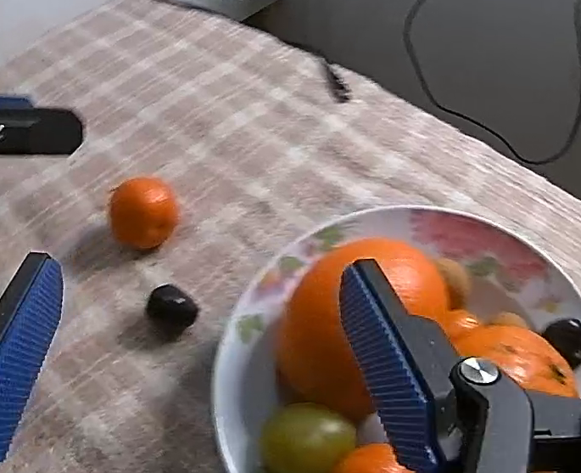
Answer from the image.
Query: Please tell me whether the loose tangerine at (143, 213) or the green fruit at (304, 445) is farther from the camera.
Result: It would be the loose tangerine.
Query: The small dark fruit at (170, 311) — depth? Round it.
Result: I'd say 23 cm.
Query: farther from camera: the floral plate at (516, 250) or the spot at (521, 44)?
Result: The spot at (521, 44) is further.
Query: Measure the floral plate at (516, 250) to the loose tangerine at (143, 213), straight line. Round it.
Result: Around 19 cm.
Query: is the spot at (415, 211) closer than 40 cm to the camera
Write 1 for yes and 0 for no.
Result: 1
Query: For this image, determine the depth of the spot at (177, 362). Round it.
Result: It's 24 cm away.
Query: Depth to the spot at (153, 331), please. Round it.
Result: Looks like 25 cm.
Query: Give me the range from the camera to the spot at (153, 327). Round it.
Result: That's 25 cm.
